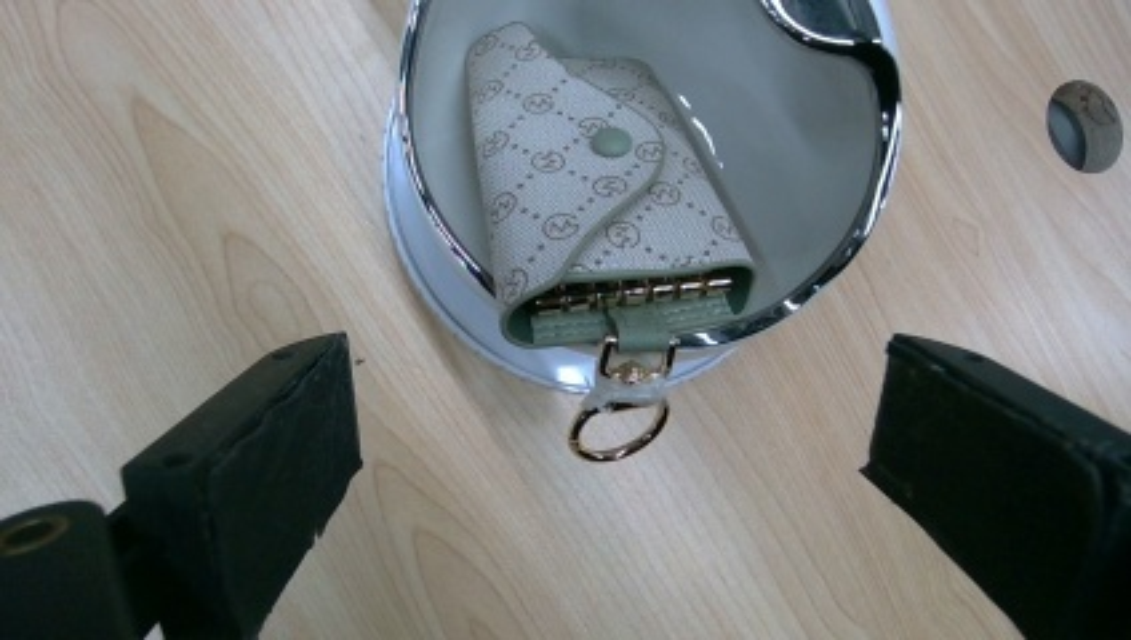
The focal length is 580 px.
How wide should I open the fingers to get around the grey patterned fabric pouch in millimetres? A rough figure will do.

59 mm

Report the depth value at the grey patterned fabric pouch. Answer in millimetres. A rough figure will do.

135 mm

